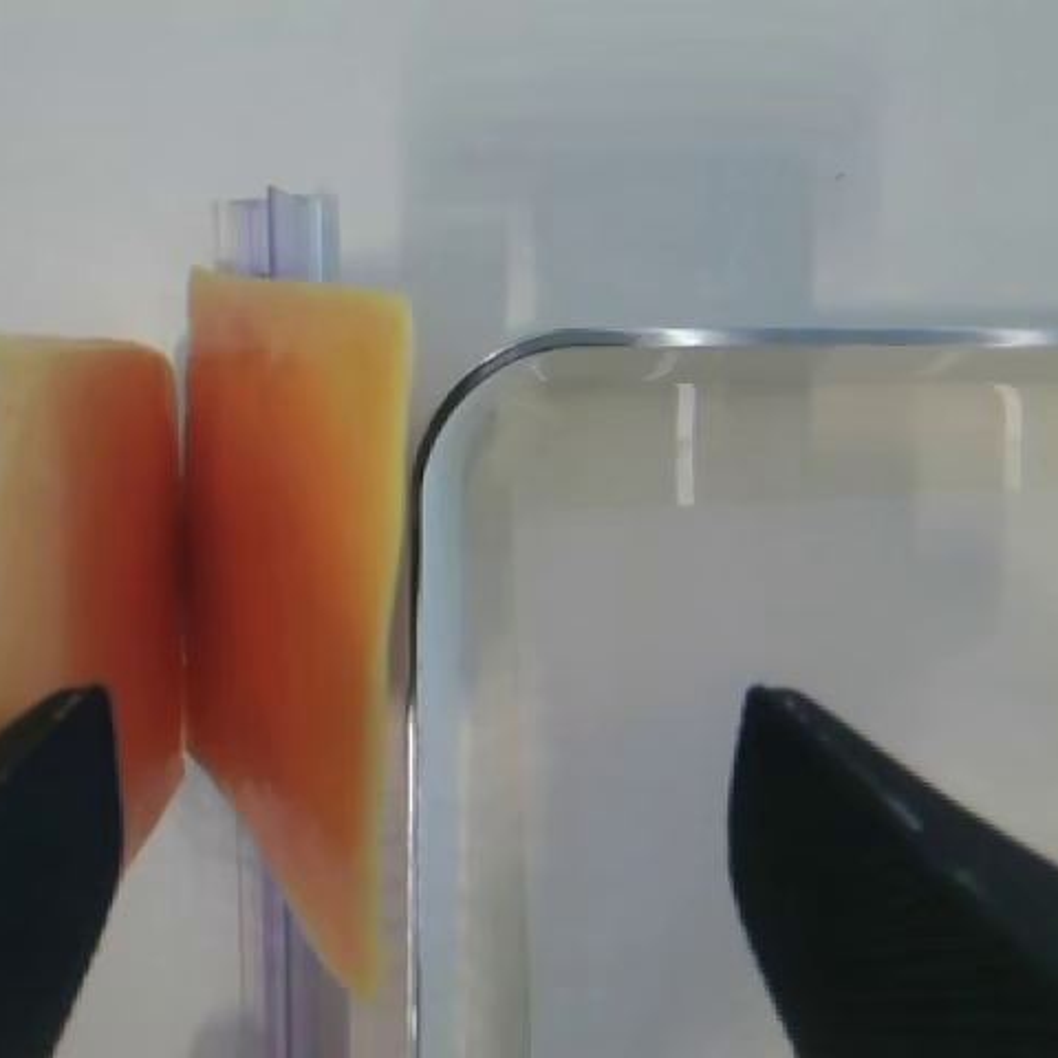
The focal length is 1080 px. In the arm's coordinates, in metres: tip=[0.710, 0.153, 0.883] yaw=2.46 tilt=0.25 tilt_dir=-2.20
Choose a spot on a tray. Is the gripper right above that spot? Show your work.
Tray: pixel (457, 662)
Where the gripper would land: (421, 566)
Offset right in the picture: about 0.007 m
Offset up in the picture: about -0.020 m
Picture right, in the arm's axes = (cos(yaw), sin(yaw)) = (cos(2.46), sin(2.46)) = (-0.777, 0.630)
Picture up, in the arm's axes = (-sin(yaw), cos(yaw)) = (-0.630, -0.777)
Move = offset right * picture right + offset up * picture up = 0.007 * (-0.777, 0.630) + (-0.020) * (-0.630, -0.777) = (0.007, 0.020) m
Target = tip + move = (0.710, 0.153) + (0.007, 0.020) = (0.717, 0.173) m
Length of the move = sqrt(0.007^2 + 0.020^2) = 0.021 m
Lined up (within 0.02 m)? 0.021 >= 0.02, so no
